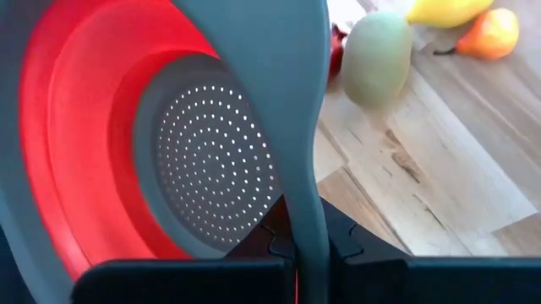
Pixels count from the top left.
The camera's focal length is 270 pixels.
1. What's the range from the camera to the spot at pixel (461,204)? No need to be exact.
21 cm
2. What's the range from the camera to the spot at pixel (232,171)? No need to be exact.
14 cm
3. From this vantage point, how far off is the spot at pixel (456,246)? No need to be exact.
21 cm
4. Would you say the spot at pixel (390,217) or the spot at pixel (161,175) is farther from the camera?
the spot at pixel (390,217)
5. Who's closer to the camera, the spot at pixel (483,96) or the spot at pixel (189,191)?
the spot at pixel (189,191)
